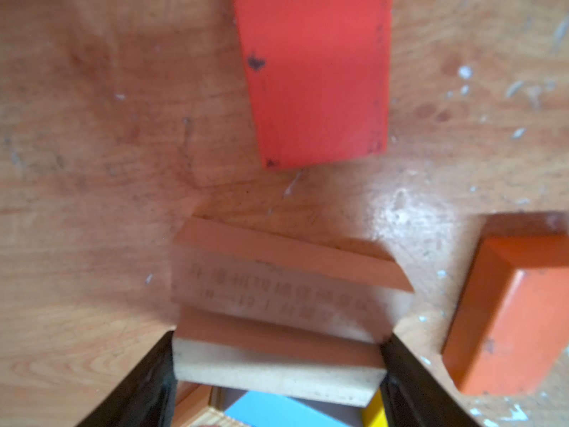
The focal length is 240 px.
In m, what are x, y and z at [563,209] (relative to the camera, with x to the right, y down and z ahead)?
(0.087, -0.001, 0.076)

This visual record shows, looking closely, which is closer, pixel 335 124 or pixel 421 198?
pixel 335 124

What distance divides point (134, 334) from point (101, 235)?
50 millimetres

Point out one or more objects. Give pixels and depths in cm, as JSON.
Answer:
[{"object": "plain wooden block", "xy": [278, 365], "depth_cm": 7.8}]

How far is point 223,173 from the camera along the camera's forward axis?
7.4 centimetres

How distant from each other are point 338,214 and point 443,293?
0.052 metres

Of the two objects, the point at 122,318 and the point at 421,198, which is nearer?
the point at 421,198

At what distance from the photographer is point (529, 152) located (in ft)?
0.225

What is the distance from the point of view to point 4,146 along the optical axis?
0.233ft

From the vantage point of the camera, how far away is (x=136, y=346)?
0.112 m

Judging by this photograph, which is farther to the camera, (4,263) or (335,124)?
(4,263)

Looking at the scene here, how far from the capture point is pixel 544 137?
6.7 cm

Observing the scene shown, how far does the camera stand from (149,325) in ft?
0.346

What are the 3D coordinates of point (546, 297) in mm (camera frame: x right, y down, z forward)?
(78, 24, 73)

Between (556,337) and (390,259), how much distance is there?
0.057 m

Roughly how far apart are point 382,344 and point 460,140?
0.065 meters

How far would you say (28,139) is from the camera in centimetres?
7.0

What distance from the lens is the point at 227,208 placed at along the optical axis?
0.079 meters
